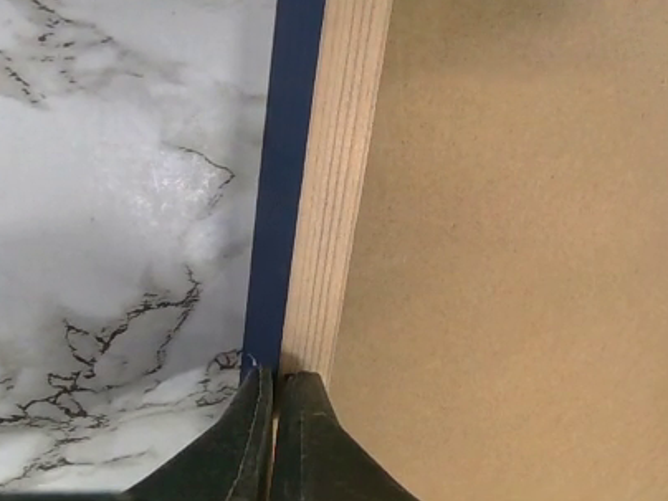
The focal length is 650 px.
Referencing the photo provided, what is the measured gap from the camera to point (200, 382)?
158mm

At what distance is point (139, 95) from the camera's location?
0.416 feet

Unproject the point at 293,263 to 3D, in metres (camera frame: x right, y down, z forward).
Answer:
(-0.008, 0.003, 0.133)

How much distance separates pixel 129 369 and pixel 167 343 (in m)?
0.011

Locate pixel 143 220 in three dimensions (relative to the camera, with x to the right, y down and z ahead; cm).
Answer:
(-4.0, -0.6, 13.6)

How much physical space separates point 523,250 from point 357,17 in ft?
0.332

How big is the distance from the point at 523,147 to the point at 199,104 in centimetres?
9.2

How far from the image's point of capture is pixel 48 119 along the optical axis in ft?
0.392

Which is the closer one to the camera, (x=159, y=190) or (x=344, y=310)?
(x=159, y=190)

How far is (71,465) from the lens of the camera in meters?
0.147

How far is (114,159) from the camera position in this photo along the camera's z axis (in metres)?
0.128

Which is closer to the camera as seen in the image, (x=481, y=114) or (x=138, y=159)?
(x=138, y=159)

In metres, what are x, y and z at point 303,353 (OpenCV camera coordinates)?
(-0.007, 0.023, 0.143)

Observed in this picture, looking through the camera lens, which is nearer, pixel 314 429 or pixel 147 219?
pixel 314 429

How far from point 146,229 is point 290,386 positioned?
0.045 metres

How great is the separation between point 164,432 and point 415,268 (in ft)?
0.254

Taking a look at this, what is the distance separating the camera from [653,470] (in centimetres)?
30.6

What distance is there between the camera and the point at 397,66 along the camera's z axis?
146mm

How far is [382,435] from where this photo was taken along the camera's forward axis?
0.191 m

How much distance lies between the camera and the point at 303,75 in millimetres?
125

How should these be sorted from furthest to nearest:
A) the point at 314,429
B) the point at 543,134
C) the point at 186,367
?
the point at 543,134, the point at 186,367, the point at 314,429

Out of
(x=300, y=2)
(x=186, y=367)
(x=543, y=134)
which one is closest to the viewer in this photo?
(x=300, y=2)

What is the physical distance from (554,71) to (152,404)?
0.442 ft
